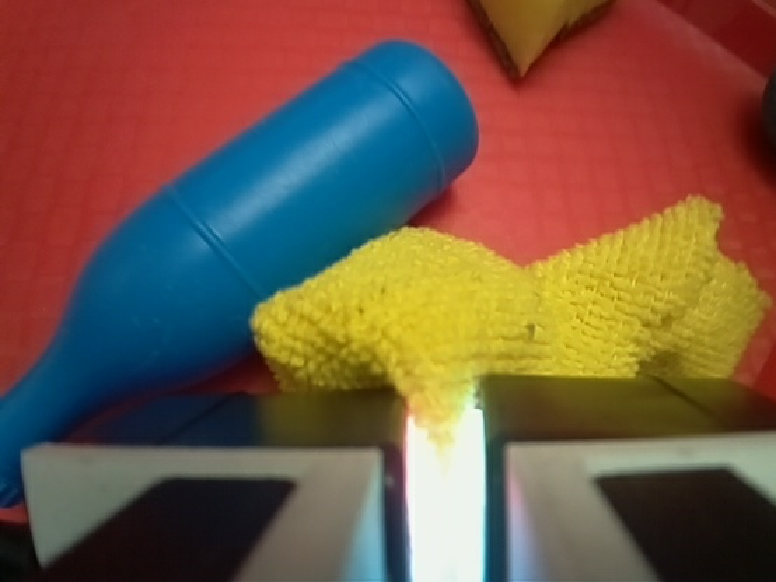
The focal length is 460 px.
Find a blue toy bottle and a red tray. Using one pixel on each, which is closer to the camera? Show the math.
Blue toy bottle: pixel (341, 165), depth ≈ 8.2 cm
Red tray: pixel (157, 28), depth ≈ 12.7 cm
Depths: 8.2 < 12.7
Closer to the camera: blue toy bottle
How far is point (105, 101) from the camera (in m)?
0.116
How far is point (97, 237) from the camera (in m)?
0.102
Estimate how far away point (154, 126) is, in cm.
11.4
